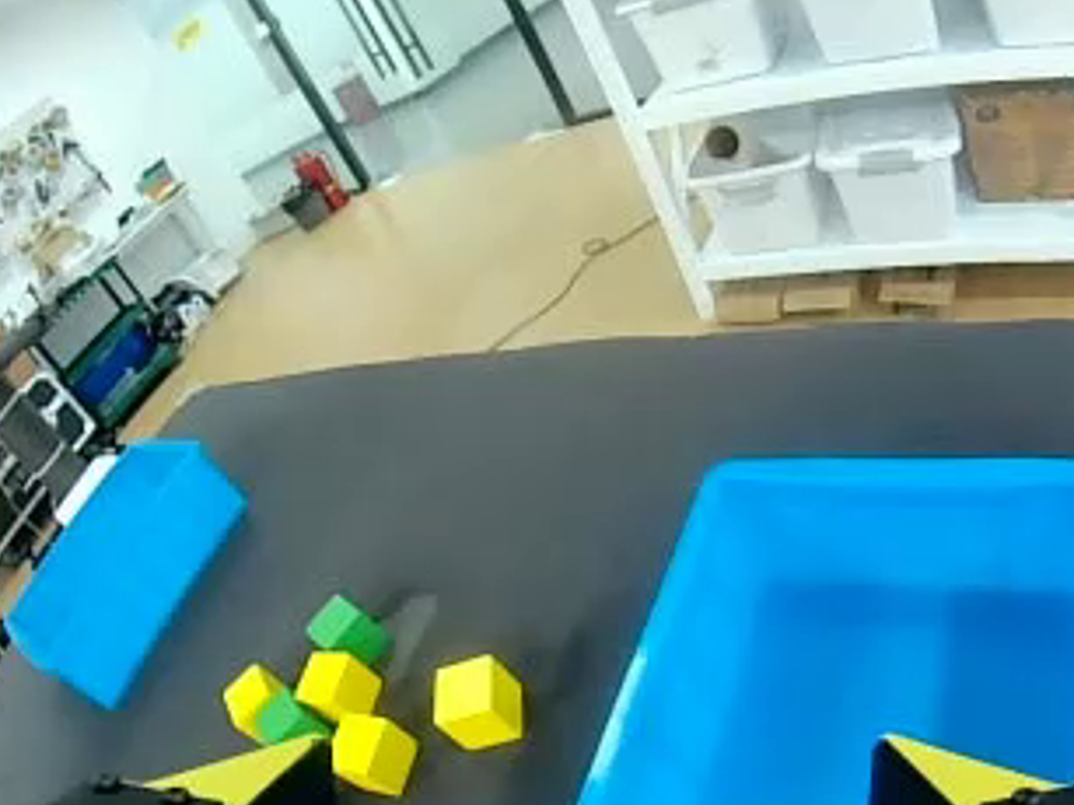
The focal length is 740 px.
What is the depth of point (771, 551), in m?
0.31
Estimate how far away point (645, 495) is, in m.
0.41
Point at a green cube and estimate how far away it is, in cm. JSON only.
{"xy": [344, 628], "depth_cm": 38.5}
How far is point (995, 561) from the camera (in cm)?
26.9
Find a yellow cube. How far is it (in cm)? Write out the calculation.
Position in the image: (477, 698)
Endpoints: (435, 701), (523, 701)
Size in pixels = 523 − 435 = 88 px
Real size ≈ 4.0 cm
Distance = focal length × real size / size in pixels = 740 × 4.0 / 88 = 33.6 cm
